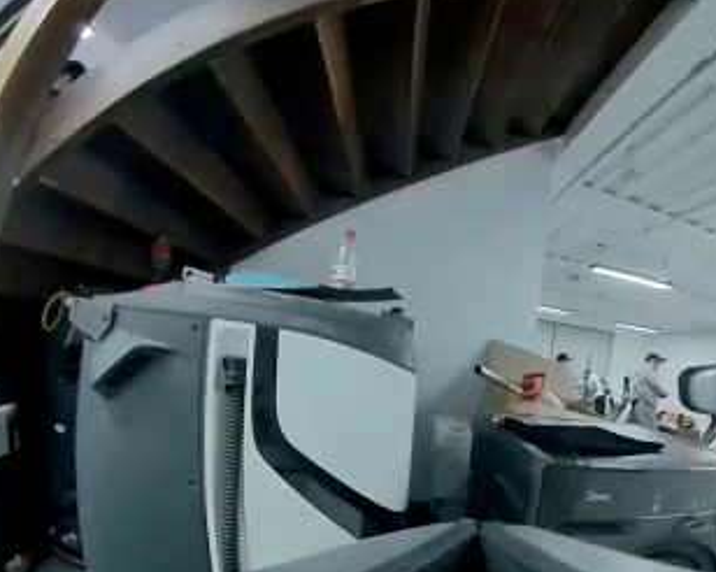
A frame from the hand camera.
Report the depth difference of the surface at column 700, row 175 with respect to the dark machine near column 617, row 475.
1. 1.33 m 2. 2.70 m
1. 1.33 m
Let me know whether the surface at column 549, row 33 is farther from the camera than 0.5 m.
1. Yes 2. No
1. Yes
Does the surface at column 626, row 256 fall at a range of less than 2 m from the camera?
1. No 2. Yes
1. No
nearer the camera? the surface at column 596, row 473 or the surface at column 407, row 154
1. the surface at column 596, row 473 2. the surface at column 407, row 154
1. the surface at column 596, row 473
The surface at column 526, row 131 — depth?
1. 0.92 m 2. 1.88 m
2. 1.88 m
